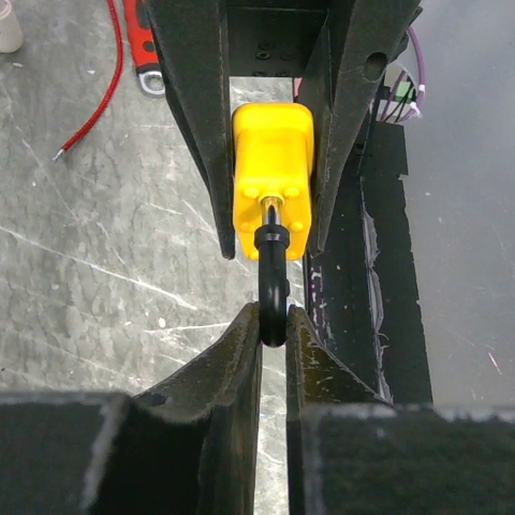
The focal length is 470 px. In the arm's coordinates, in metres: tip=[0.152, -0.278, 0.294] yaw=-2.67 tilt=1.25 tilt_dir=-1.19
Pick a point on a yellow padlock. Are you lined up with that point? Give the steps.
Yellow padlock: at (273, 126)
Where the gripper would land, going straight down: (210, 388)
Error right in the picture ≈ -0.006 m, after correcting for the viewing angle (in raw pixels, the point is right of the landing spot)
Error up in the picture ≈ 0.058 m
Picture right, in the arm's axes = (cos(yaw), sin(yaw)) = (cos(-2.67), sin(-2.67)) = (-0.891, -0.454)
Picture up, in the arm's axes = (-sin(yaw), cos(yaw)) = (0.454, -0.891)
Move = error right * picture right + error up * picture up = -0.006 * (-0.891, -0.454) + 0.058 * (0.454, -0.891) = (0.032, -0.049) m
New position = tip + move = (0.152, -0.278) + (0.032, -0.049) = (0.184, -0.327) m
Length of the move = sqrt(0.032^2 + (-0.049)^2) = 0.059 m
Lined up (within 0.02 m)? 0.059 >= 0.02, so no
